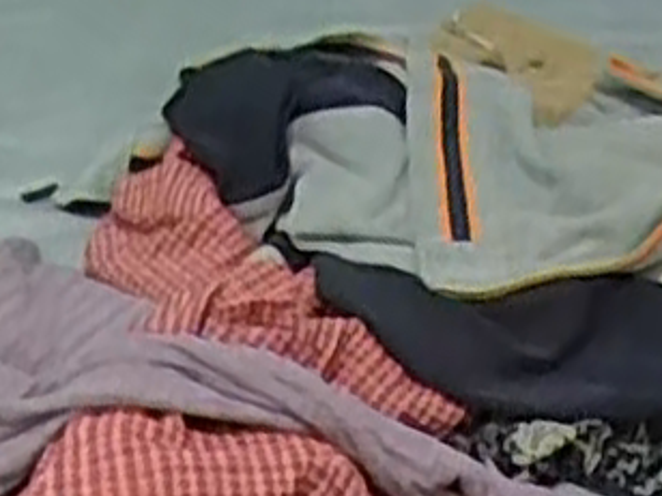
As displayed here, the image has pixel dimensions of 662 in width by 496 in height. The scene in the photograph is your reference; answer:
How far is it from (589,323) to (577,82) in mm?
292

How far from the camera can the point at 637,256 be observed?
86.3 centimetres

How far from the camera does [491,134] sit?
96.8cm

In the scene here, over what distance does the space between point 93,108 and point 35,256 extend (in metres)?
0.188

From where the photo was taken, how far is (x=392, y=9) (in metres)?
1.375

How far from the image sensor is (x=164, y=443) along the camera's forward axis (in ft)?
2.226

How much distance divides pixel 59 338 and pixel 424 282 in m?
0.221

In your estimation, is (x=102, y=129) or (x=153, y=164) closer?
(x=153, y=164)

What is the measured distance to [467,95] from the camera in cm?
101.0

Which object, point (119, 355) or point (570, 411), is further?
point (570, 411)

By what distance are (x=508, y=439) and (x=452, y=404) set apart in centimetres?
3.7

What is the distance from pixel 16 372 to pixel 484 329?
27.6 cm

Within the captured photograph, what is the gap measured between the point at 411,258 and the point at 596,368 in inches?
5.48

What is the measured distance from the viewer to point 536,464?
79.3 centimetres

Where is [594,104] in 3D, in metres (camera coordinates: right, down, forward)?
(0.186, -0.102, 1.032)

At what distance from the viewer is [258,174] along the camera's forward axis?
97.8 centimetres

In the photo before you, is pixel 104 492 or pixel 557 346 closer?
pixel 104 492

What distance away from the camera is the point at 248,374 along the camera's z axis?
719 millimetres

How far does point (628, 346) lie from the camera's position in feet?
2.644

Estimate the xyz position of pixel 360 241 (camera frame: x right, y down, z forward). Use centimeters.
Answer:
(1.8, -0.4, 90.4)

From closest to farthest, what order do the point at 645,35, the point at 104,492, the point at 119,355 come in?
1. the point at 104,492
2. the point at 119,355
3. the point at 645,35

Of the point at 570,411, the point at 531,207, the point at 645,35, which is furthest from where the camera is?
the point at 645,35

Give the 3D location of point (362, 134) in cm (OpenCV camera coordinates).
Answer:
(2.0, -7.3, 95.3)
